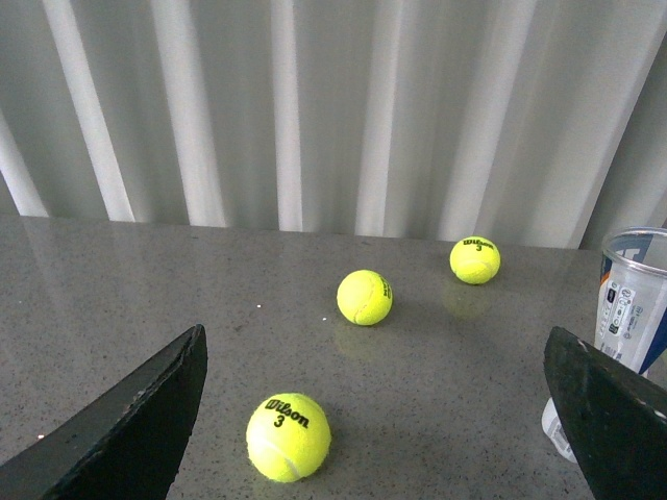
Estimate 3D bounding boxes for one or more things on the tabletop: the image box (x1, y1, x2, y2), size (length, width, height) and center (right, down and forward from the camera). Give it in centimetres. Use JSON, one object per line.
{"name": "yellow tennis ball", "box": [246, 393, 331, 482], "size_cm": [6.4, 5.0, 6.1], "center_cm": [-3.5, 15.9, 33.4]}

